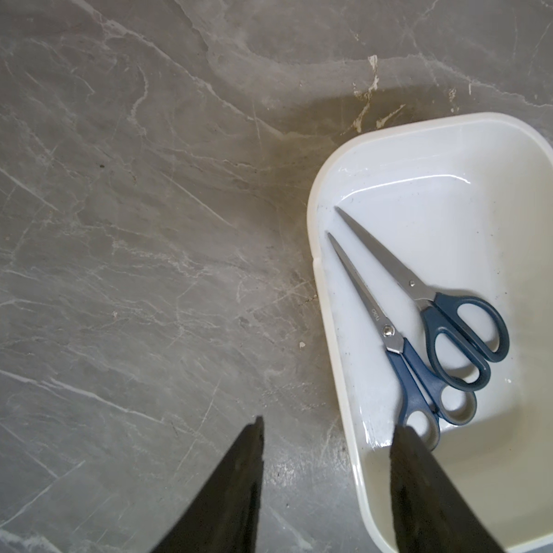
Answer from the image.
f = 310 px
The navy scissors seen at (x=405, y=361): nearer than 9 cm to the end effector's fingertips?
No
